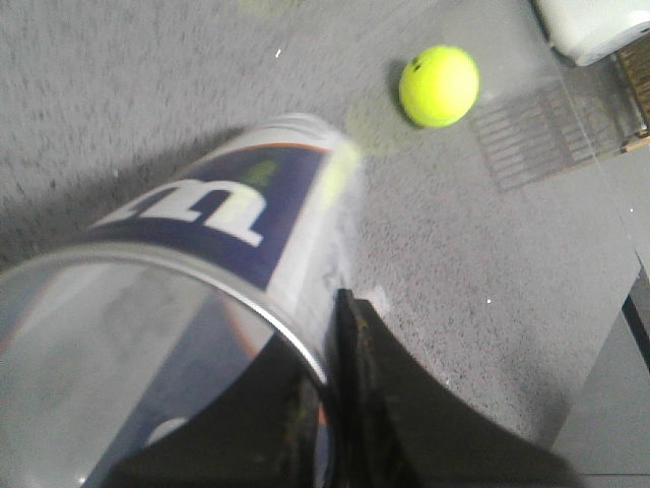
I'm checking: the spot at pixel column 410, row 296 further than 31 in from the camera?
nope
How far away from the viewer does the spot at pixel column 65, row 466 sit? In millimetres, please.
130 mm
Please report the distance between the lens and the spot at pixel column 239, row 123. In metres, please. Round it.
0.30 m
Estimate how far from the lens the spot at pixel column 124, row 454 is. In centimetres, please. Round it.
14 cm
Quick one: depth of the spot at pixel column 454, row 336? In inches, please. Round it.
15 in
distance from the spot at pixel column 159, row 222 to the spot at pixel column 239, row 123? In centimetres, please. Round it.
20 cm
